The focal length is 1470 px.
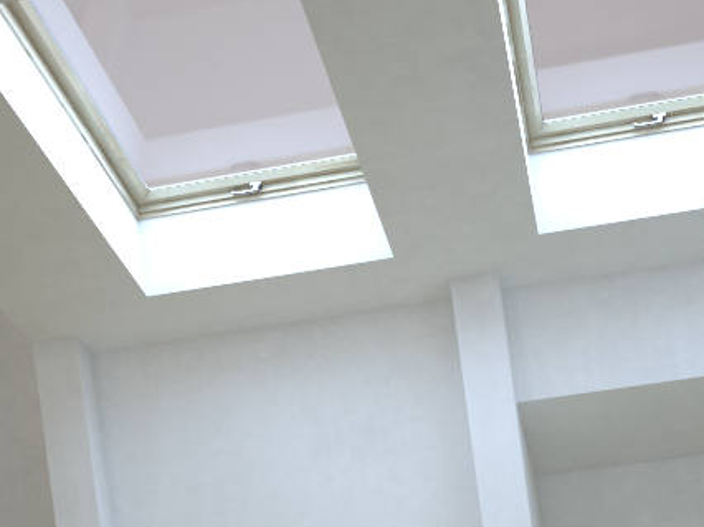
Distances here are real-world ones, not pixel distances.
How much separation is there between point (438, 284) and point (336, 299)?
441 mm

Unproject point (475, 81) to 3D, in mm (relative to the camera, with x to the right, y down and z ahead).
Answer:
(412, -599, 5034)

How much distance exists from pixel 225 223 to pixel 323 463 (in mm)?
1119

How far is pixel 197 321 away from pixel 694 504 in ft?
8.24

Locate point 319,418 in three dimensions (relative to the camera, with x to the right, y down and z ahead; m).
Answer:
(-0.14, 0.68, 6.37)

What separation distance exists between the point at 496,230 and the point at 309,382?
112 cm

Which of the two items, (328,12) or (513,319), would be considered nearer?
(328,12)

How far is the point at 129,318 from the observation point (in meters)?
6.31

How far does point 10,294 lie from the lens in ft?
19.9

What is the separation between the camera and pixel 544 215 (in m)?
5.92

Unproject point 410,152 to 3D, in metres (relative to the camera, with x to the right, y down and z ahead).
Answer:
(0.21, -0.39, 5.37)

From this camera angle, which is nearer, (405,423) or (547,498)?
(405,423)

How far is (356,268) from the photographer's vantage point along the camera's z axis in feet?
19.9

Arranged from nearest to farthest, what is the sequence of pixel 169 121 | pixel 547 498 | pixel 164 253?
pixel 169 121, pixel 164 253, pixel 547 498

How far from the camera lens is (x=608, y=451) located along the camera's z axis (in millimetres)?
6792

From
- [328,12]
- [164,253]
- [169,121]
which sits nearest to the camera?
[328,12]

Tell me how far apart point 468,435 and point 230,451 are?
1052mm

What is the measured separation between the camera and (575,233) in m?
5.94

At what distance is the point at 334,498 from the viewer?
6313 millimetres

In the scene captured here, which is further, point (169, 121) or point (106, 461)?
point (106, 461)

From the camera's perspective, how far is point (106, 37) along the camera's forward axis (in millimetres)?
5322

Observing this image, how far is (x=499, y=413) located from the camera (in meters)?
6.07

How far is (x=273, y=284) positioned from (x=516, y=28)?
59.1 inches
